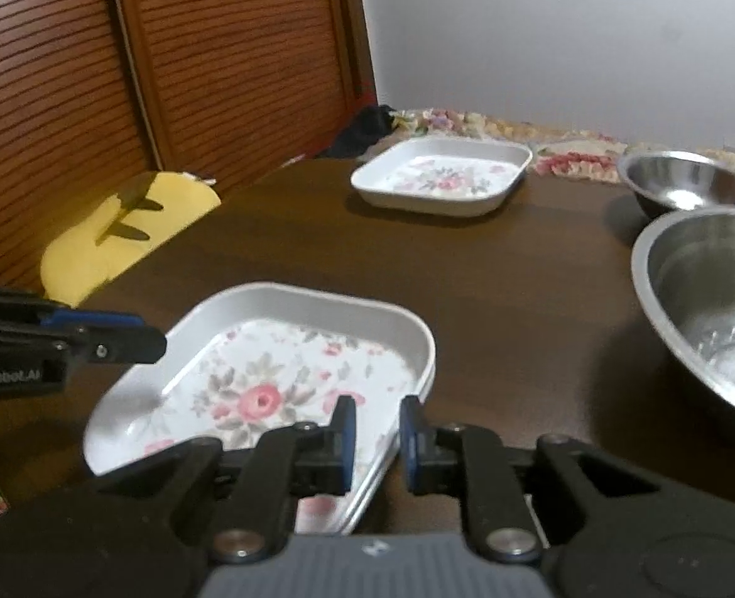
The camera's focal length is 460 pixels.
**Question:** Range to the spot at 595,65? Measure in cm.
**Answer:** 161.0 cm

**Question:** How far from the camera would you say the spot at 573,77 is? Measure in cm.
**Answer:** 169.5 cm

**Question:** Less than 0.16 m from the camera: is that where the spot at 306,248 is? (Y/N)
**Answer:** N

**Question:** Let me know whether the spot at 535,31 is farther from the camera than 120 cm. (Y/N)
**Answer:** Y

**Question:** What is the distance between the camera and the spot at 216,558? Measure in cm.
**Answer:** 5.4 cm

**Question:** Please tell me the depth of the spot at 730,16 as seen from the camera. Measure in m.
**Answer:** 1.139 m

